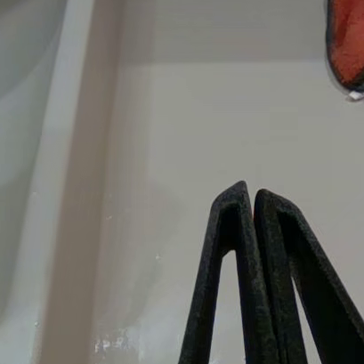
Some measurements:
Query: Checking: how far is the spot at pixel column 90, row 25 from my camera right now?
[A] 20 in
[B] 12 in
Result: [B] 12 in
Query: Which one is closer up, the spot at pixel column 166, row 43 or the spot at pixel column 137, row 221?
[A] the spot at pixel column 137, row 221
[B] the spot at pixel column 166, row 43
Result: [A] the spot at pixel column 137, row 221
Query: Please tell me the depth of the spot at pixel column 199, row 199 as seen from the camera.
[A] 6 in
[B] 12 in
Result: [B] 12 in
Query: Depth to the spot at pixel column 210, row 143, please.
[A] 8 in
[B] 13 in
Result: [B] 13 in
Query: At what distance from the camera does the spot at pixel column 207, row 148 appear?
[A] 38 in
[B] 64 in
[C] 13 in
[D] 22 in
Result: [C] 13 in
Query: What's the camera's distance to the spot at pixel column 267, row 83?
[A] 9 in
[B] 31 in
[C] 21 in
[D] 14 in
Result: [D] 14 in
